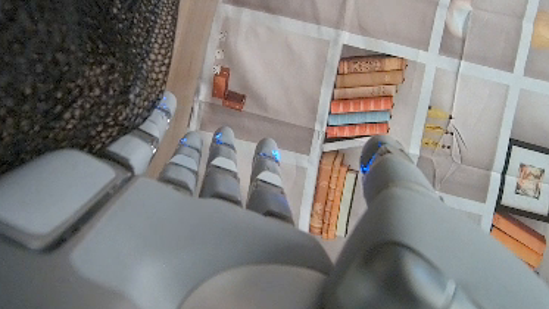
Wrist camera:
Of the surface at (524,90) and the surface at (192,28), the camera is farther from the surface at (524,90).
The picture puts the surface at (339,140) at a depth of 542 millimetres.
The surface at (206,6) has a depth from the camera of 430 millimetres.
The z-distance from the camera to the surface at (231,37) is 507 millimetres.
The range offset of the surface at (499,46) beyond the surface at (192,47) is 149 millimetres.
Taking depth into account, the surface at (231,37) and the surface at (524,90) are 478 millimetres apart.
